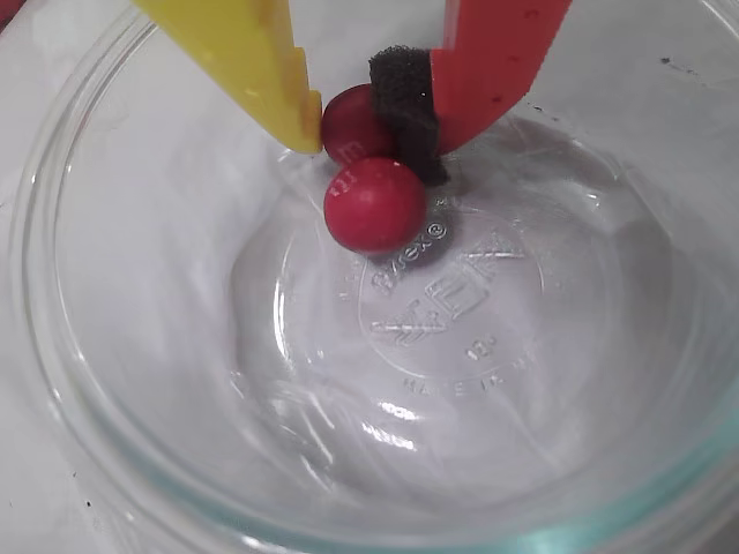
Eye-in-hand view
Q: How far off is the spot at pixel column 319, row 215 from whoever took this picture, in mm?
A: I'd say 106 millimeters.
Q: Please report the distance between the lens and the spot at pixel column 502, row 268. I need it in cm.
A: About 9.5 centimeters.
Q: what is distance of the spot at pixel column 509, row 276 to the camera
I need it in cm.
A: Maybe 9.4 centimeters.
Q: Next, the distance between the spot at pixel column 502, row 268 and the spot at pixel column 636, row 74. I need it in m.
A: About 0.080 meters apart.
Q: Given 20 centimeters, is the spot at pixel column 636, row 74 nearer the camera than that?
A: yes
